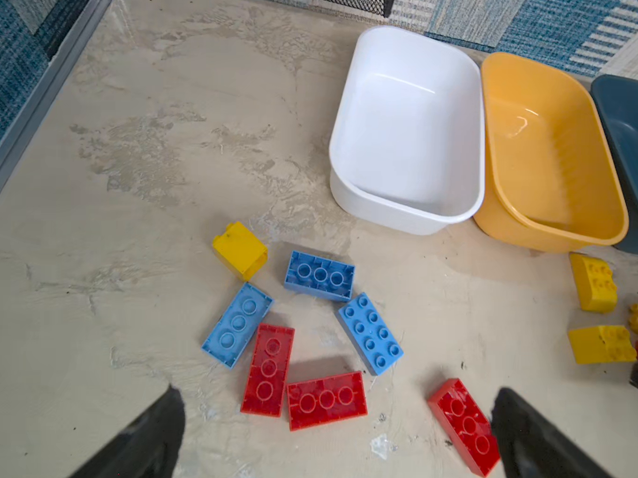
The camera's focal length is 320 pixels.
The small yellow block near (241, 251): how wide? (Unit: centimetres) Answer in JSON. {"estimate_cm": 4.4}
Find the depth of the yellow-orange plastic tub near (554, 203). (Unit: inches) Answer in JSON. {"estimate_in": 16.3}
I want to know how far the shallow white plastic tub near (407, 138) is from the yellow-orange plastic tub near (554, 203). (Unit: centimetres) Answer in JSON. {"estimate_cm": 21.0}
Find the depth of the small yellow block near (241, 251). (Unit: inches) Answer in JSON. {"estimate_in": 11.3}
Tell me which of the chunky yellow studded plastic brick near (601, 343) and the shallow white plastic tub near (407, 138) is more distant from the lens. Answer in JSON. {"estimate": "shallow white plastic tub"}
